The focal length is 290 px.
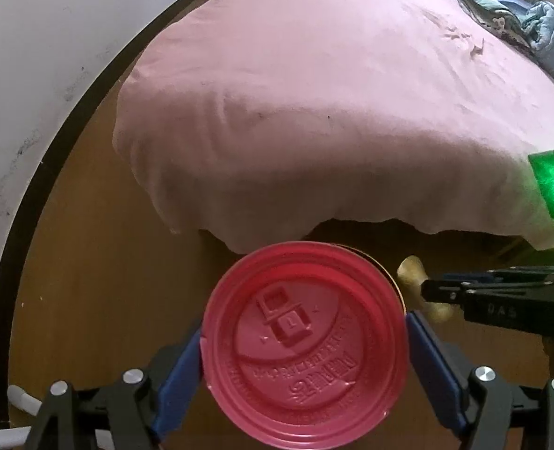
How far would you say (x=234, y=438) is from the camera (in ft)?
1.559

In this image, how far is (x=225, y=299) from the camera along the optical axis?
0.379ft

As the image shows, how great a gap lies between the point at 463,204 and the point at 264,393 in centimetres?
44.6

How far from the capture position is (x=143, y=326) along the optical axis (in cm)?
56.4

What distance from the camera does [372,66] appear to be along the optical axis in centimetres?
41.9

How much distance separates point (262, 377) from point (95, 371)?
2.093 feet

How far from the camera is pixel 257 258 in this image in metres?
0.123

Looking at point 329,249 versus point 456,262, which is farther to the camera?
point 456,262

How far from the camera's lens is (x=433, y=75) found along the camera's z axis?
1.501ft

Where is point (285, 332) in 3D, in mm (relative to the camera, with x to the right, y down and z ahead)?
(3, 45, 115)

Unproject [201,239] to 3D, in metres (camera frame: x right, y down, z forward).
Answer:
(-0.181, 0.034, 0.669)

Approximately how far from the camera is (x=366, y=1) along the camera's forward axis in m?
0.654

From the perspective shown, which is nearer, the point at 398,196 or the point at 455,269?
the point at 398,196

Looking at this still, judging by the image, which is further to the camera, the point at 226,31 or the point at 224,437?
the point at 224,437

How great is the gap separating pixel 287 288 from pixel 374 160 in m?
0.251

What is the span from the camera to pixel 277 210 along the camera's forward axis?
39.0 centimetres

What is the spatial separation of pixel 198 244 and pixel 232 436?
0.441m
